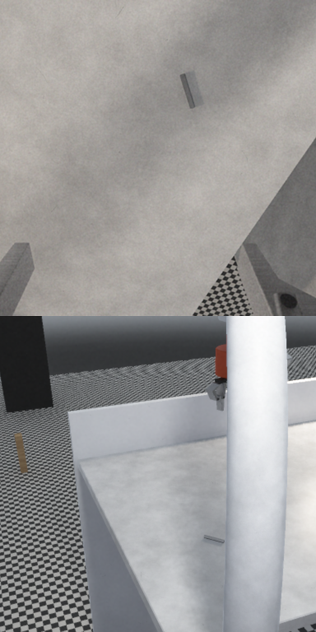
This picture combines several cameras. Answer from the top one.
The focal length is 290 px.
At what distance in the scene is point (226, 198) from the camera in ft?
1.454

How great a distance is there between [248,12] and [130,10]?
5.38 inches

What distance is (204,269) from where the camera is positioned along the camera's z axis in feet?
1.647

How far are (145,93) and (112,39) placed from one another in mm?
75

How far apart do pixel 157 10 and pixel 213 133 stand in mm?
169

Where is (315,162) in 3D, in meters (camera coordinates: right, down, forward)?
(0.458, 0.012, 0.854)

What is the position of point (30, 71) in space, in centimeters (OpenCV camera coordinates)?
(-15.9, -10.7, 35.8)

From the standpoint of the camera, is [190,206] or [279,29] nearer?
[279,29]

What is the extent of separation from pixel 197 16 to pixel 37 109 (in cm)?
23.1

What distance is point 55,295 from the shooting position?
0.519 m

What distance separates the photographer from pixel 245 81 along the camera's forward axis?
37.1cm

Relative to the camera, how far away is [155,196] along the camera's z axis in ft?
1.437

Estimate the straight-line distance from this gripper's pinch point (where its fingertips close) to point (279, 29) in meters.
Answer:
0.339

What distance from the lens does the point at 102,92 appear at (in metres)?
0.371

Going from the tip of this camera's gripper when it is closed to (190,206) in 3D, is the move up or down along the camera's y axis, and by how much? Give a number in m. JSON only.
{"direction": "down", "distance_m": 0.037}

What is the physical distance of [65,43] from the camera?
346mm

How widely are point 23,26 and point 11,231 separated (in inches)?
12.11

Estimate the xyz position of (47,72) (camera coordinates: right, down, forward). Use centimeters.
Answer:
(-13.8, -10.7, 35.9)

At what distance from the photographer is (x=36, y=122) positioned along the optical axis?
0.386 metres

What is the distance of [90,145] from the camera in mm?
401

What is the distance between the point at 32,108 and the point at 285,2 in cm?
33.3
